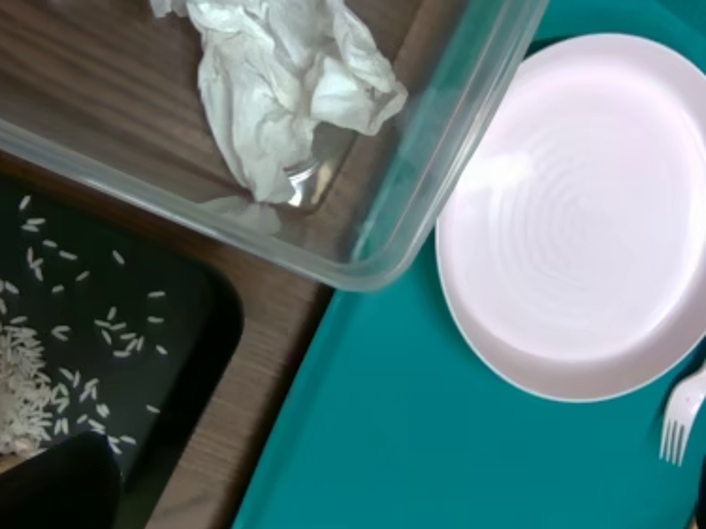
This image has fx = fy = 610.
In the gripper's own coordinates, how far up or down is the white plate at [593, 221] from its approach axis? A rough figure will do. down by 58 millimeters
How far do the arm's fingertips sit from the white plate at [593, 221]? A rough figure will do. 257 millimeters
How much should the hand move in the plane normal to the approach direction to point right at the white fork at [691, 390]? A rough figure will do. right by 168 millimeters / down by 162 millimeters
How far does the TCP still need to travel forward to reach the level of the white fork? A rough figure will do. 219 millimeters
